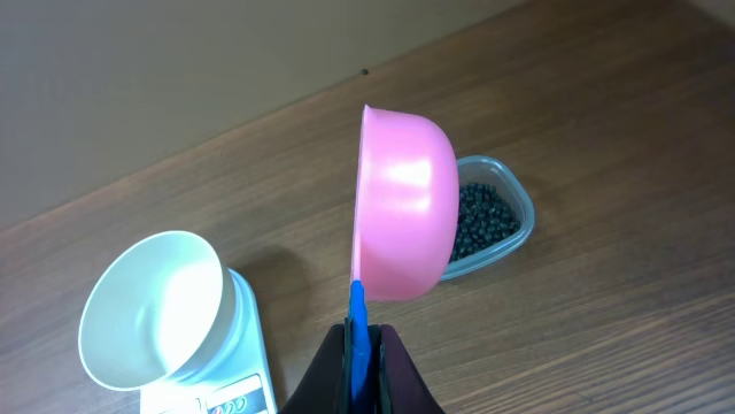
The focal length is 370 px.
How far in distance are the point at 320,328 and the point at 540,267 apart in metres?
0.261

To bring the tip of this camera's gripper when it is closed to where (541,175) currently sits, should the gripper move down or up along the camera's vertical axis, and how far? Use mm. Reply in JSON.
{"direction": "up", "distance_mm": 74}

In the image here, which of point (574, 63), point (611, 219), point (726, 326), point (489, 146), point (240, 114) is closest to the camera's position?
point (726, 326)

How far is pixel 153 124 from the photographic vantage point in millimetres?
593

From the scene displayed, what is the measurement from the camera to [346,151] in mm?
564

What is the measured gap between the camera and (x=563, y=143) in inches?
19.16

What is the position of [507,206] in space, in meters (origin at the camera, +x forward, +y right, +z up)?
(0.411, 0.158, 0.000)

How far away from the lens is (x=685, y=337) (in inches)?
13.91

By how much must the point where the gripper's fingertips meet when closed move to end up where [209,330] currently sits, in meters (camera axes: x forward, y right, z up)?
(0.261, -0.148, -0.084)

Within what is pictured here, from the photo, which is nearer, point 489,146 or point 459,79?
point 489,146

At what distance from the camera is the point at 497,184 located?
0.420m

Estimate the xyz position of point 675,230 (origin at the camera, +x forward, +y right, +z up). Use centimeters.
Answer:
(40.2, 34.1, -2.6)

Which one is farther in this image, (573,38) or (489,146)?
(573,38)

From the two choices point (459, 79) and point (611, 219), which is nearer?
point (611, 219)

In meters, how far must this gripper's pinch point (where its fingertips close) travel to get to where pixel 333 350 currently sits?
0.020

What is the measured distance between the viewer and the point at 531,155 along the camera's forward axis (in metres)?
0.488

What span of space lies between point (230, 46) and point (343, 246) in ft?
1.089

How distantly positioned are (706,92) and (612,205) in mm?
214

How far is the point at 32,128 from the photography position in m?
0.532

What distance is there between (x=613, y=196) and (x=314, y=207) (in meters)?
0.377

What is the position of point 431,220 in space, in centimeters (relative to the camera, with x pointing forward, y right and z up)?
(10.9, 2.0, -0.4)

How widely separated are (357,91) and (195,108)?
0.263m

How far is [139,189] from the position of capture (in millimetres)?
627

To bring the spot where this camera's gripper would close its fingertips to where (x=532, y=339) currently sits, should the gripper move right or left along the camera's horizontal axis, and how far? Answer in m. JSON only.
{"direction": "right", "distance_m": 0.175}

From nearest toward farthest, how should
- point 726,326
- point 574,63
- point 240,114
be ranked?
1. point 726,326
2. point 574,63
3. point 240,114

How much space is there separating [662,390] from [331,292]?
0.341 meters

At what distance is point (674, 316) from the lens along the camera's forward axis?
0.363 metres
